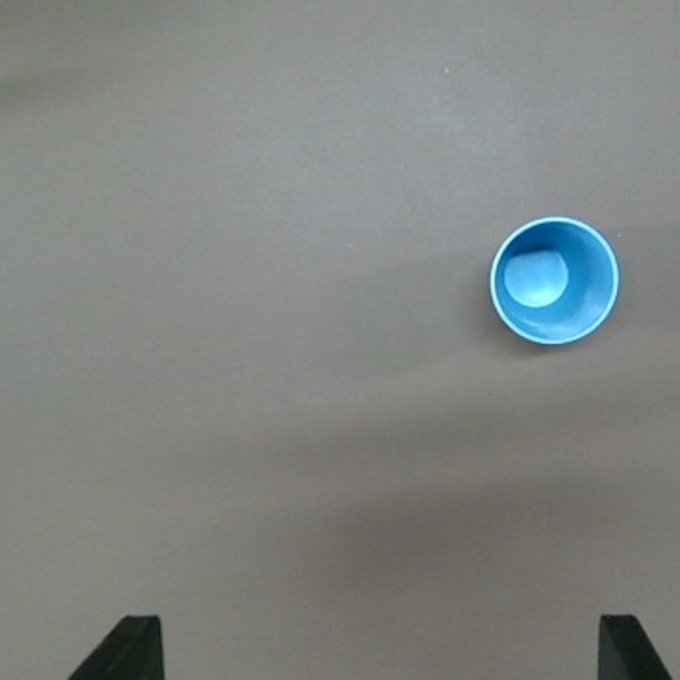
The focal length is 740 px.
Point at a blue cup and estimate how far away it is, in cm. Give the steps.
Position in the image: (552, 268)
Endpoints: (509, 326), (600, 235)
Size in pixels = sqrt((600 - 509)^2 + (326 - 235)^2) = 129 px
True size: about 9.0 cm
Depth = focal length * true size / size in pixels = 740 * 9.0 / 129 = 51.6 cm
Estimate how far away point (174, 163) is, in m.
0.561
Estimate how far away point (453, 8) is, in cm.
54.2
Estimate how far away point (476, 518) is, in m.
0.595
